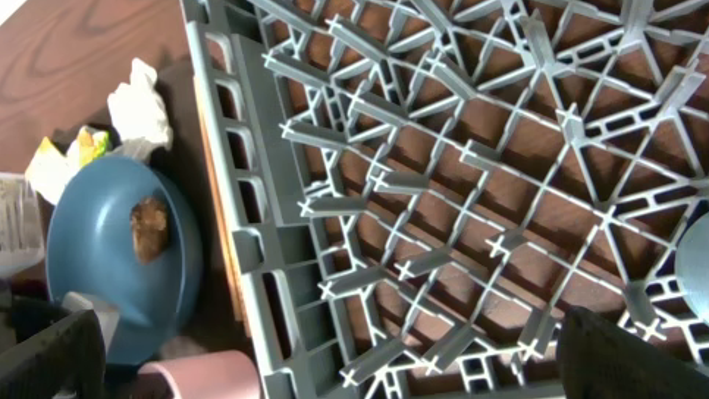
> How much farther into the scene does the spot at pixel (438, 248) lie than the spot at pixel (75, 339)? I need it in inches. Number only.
9.8
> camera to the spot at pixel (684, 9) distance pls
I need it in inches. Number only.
10.9
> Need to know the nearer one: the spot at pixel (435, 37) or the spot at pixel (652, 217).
spot at pixel (652, 217)
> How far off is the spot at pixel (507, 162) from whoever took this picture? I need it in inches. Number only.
13.0
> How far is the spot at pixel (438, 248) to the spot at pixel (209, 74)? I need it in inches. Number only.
8.1
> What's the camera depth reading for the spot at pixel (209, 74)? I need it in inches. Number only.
13.2
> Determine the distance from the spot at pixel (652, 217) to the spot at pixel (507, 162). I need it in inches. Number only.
3.6
